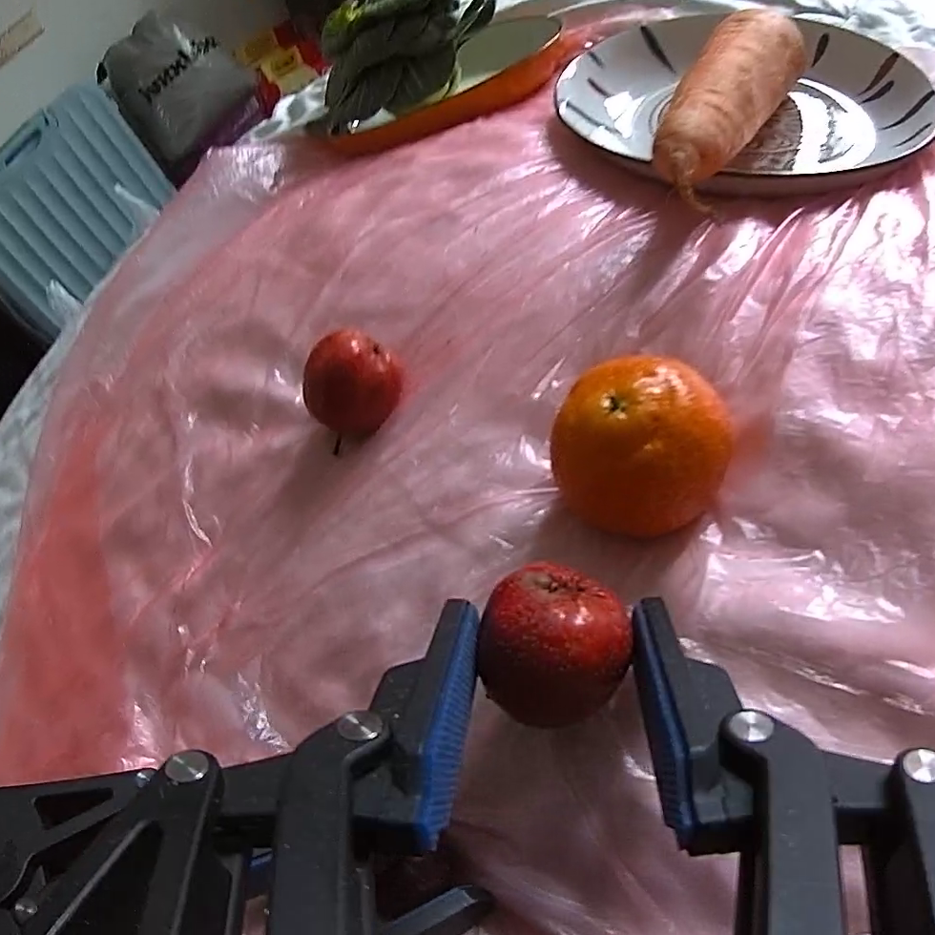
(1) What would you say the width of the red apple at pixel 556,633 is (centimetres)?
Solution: I'd say 3.0 cm.
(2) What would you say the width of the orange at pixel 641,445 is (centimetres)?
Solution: I'd say 4.2 cm.
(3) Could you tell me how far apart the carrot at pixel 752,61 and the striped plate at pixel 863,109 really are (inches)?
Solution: My estimate is 3.1 in.
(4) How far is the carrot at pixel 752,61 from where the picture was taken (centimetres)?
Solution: I'd estimate 19.5 cm.
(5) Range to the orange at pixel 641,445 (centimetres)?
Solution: It's roughly 12.8 cm from the lens.
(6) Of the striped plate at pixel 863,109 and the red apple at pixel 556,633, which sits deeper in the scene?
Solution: The striped plate sits farther back.
